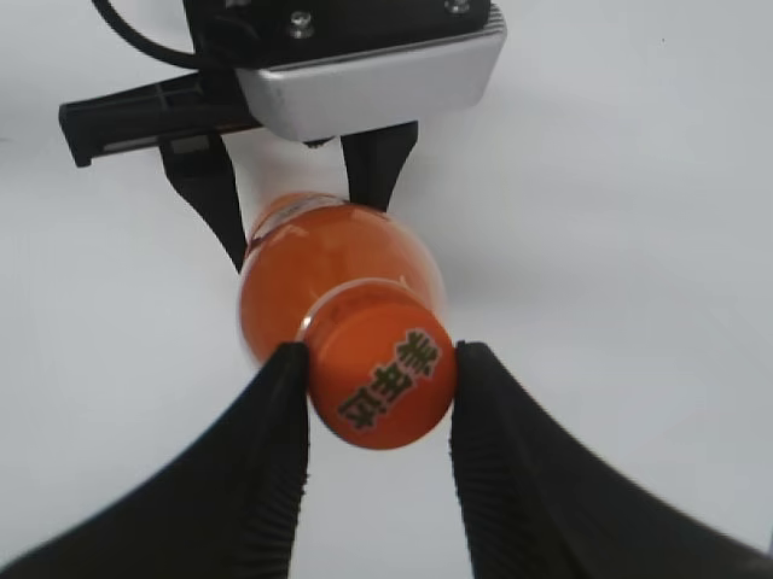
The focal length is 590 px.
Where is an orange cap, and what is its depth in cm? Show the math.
Pixel: (382, 374)
Edges: (373, 282), (389, 448)
Span in the image = sqrt((389 - 373)^2 + (448 - 282)^2) = 167 px
Physical span ≈ 3.5 cm
Depth = focal length * physical span / span in the image = 590 * 3.5 / 167 = 12.4 cm
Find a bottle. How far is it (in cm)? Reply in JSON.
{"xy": [339, 280], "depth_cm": 14.5}
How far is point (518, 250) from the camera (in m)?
0.378
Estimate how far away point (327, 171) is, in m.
0.344
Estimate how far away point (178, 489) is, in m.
0.072
